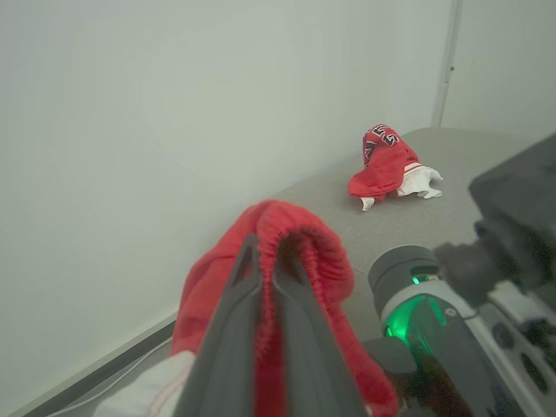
### Where along the depth axis is the spot at pixel [148, 176], counting from the camera?
Approx. 59.3 cm

### closer one? the spot at pixel [286, 147] / the spot at pixel [254, 26]
The spot at pixel [254, 26]

### what depth is the spot at pixel [223, 41] at
Approx. 60.6 cm

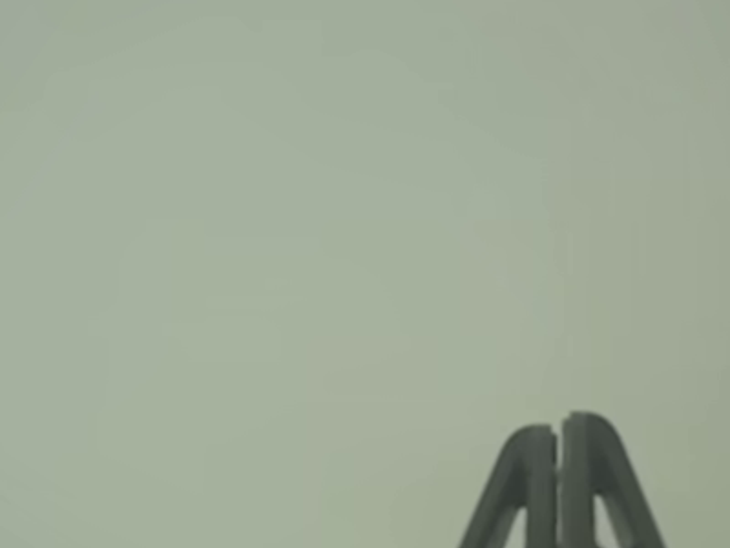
### Where along the depth axis is the spot at pixel [639, 159], counting from the camera?
Approx. 65.0 cm

### closer one? the spot at pixel [161, 519] / the spot at pixel [176, 170]
The spot at pixel [176, 170]

### what depth is the spot at pixel [358, 519] at
Approx. 78.7 cm

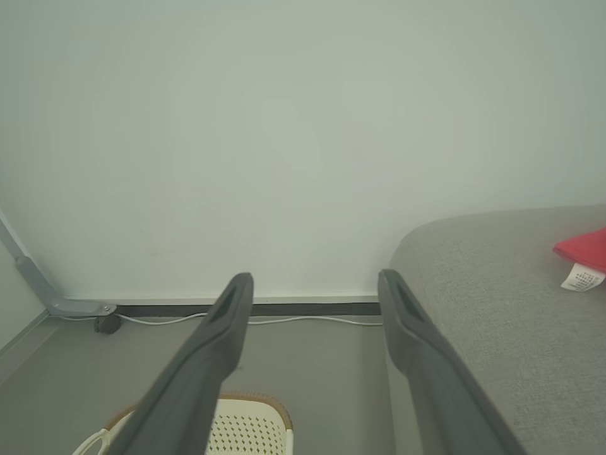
### Where along the depth axis is the spot at pixel [534, 170], counting from the camera?
Approx. 58.1 cm

### closer one? the spot at pixel [375, 370] / the spot at pixel [108, 224]
The spot at pixel [375, 370]

### what depth is the spot at pixel [312, 246] at
Approx. 73.5 cm

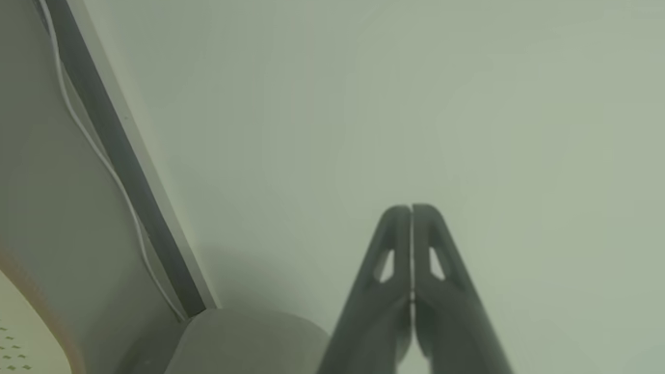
### Where along the depth axis is the spot at pixel [637, 181], counting from the camera?
Approx. 64.0 cm

### closer one? the spot at pixel [564, 227] / the spot at pixel [201, 271]
The spot at pixel [564, 227]

### what depth is the spot at pixel [634, 361] at
Approx. 84.6 cm

